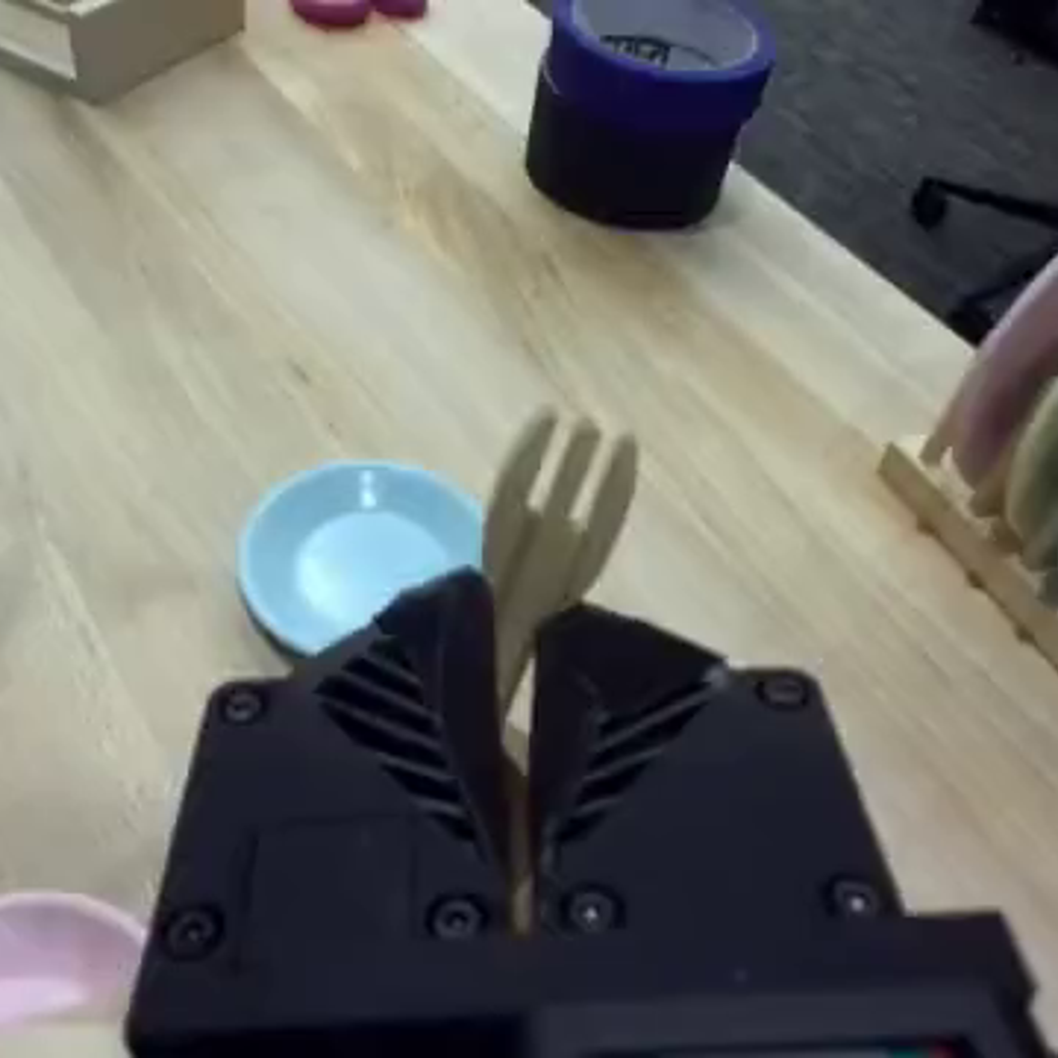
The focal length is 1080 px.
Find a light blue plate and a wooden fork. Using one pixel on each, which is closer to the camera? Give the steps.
Light blue plate: pixel (365, 527), depth ≈ 33.8 cm
Wooden fork: pixel (542, 548), depth ≈ 19.9 cm
Compare the depths: 19.9 < 33.8
Answer: wooden fork
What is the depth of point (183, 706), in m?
0.293
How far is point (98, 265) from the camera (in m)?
0.411
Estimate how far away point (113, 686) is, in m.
0.295
